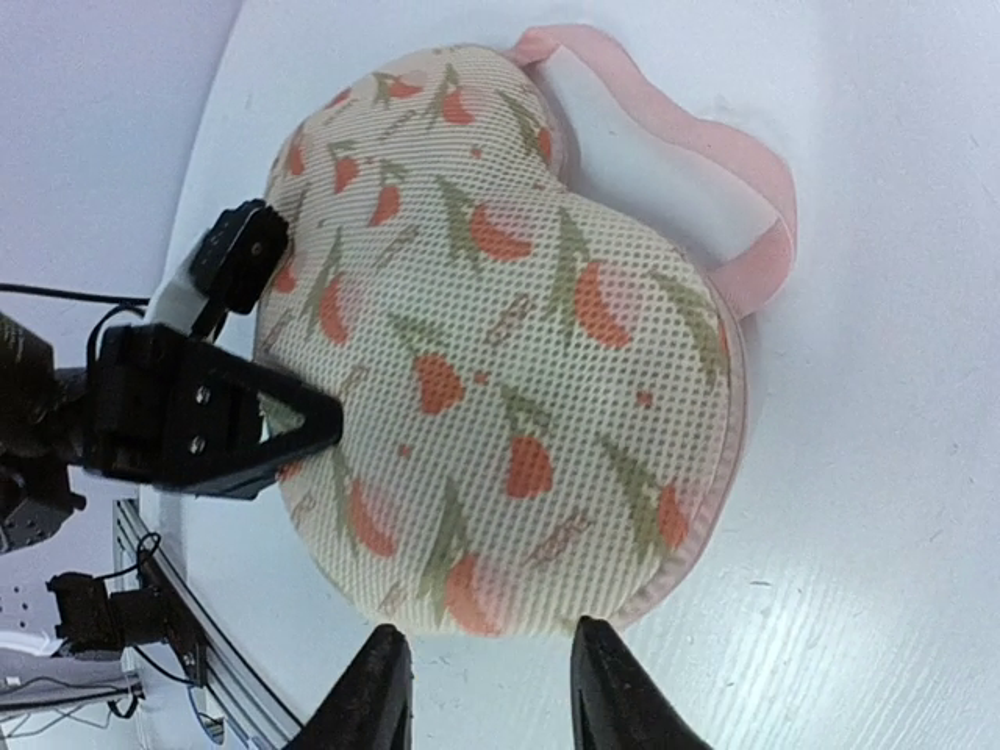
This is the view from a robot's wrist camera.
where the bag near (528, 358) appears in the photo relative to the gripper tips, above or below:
above
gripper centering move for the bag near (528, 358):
right 1 centimeter, then up 2 centimeters
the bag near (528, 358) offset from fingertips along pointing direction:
9 centimeters
